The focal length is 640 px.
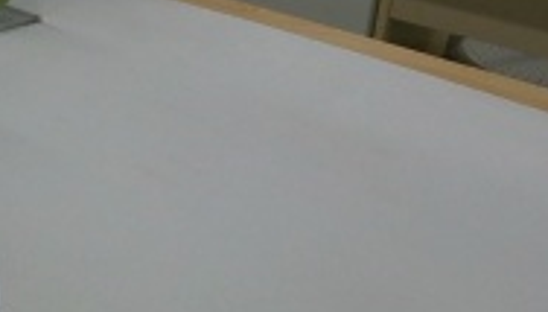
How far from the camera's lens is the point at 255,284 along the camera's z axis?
0.23 metres

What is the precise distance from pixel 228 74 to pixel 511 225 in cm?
19.7

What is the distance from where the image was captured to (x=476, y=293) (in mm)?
243

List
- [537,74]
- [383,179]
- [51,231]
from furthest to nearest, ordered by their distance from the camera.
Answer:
[537,74], [383,179], [51,231]

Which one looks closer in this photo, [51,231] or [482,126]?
[51,231]

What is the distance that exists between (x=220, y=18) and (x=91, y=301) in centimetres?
32.4

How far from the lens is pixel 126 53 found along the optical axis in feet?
1.37

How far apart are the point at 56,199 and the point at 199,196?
2.43 inches

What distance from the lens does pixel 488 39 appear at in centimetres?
146.4

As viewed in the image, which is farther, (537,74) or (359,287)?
(537,74)

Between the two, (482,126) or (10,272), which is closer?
(10,272)

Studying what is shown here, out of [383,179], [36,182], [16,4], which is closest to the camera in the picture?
[36,182]

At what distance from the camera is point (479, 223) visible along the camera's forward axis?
0.935 feet

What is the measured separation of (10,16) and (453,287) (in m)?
0.35

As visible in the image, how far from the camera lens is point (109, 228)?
25.3cm

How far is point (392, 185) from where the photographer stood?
1.002ft

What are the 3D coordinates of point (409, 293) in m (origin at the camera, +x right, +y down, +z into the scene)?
(0.050, 0.051, 0.239)

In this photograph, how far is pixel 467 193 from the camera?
305 mm

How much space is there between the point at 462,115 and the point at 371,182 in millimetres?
107

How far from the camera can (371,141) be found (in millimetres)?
343

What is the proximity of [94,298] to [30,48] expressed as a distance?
0.25 metres

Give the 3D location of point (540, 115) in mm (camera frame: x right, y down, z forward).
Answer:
(161, -25, 395)

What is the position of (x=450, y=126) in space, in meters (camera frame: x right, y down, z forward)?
(0.099, -0.016, 0.367)
